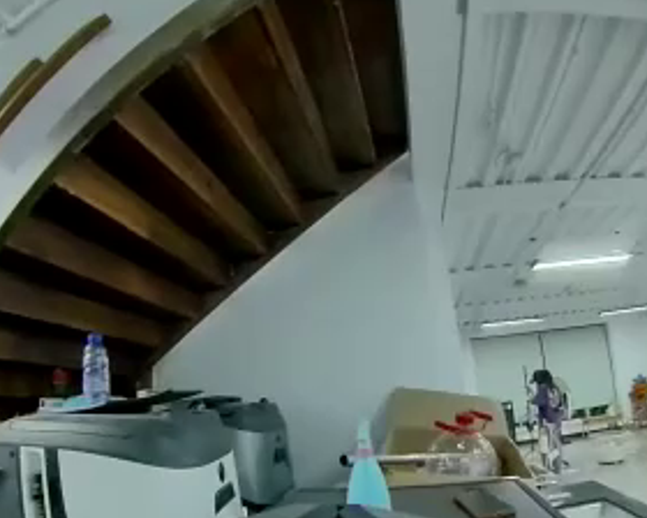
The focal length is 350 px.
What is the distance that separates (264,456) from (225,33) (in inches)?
63.42

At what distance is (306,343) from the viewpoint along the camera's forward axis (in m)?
1.94

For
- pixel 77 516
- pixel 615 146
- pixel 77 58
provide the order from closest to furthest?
pixel 77 516
pixel 77 58
pixel 615 146

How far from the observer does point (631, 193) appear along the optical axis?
8.488 ft

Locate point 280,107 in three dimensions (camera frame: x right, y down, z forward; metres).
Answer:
(-0.185, -0.653, 1.496)

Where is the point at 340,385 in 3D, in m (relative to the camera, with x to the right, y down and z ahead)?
(0.091, 0.691, 1.833)

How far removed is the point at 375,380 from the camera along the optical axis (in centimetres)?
182.9

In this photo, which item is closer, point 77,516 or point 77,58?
point 77,516

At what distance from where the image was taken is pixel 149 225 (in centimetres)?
147.6

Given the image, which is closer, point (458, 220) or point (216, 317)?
point (216, 317)

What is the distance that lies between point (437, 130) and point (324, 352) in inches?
54.47

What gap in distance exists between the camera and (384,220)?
84.63 inches

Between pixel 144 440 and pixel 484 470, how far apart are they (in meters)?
1.02

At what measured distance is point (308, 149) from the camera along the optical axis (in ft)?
5.79

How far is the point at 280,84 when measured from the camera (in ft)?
4.52

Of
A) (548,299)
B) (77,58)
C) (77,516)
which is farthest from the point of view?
(548,299)

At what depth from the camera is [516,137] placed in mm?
2230

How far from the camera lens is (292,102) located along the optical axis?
1.47 meters

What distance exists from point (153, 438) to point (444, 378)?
5.307ft

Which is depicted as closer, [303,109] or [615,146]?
[303,109]

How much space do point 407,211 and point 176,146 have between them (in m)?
1.37

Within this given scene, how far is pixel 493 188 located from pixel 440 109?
135.2 centimetres

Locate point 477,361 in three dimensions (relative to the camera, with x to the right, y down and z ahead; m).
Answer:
(2.471, 1.594, 5.098)
